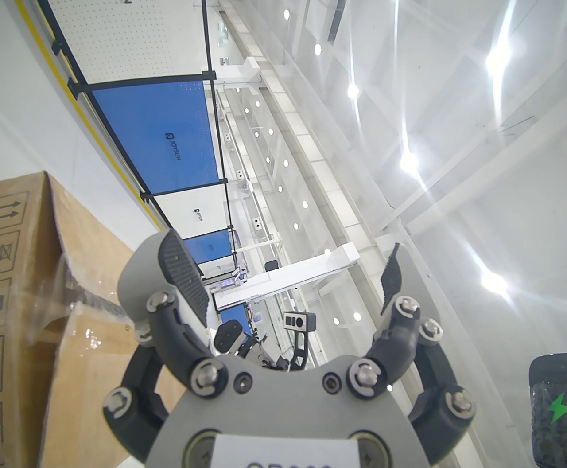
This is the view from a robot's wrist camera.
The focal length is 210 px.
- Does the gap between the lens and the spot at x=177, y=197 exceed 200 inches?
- No.
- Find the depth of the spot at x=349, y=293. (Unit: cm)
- Its depth is about 872.5 centimeters.
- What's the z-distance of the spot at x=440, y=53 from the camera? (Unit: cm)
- Around 531.8 centimeters.
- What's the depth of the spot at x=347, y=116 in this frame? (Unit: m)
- It's about 8.543 meters away.
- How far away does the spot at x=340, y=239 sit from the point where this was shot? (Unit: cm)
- Around 876.7 centimeters.
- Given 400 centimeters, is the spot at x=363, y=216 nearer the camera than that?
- No.
